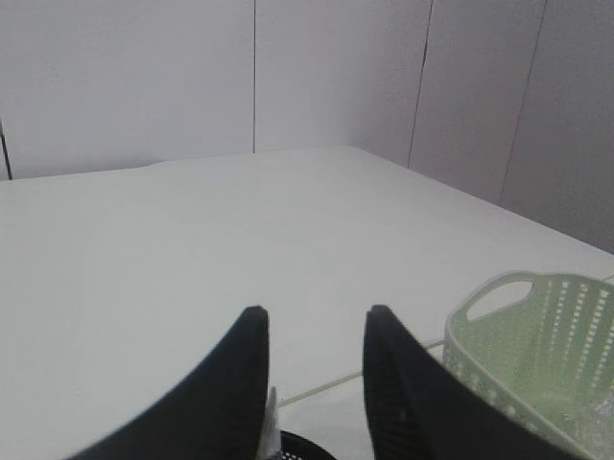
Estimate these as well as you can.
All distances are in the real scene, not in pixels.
**Question:** Measure the straight-line distance from the spot at x=367, y=287 to the spot at x=515, y=375.
**Answer:** 0.17 m.

**Question:** What's the depth to the spot at x=367, y=287?
**Answer:** 0.47 m.

**Question:** Between the spot at x=395, y=117 and the spot at x=55, y=179, how far is it?
**Answer:** 0.68 m.

**Question:** Is it more than 0.2 m from the camera to the spot at x=388, y=283?
**Answer:** Yes.

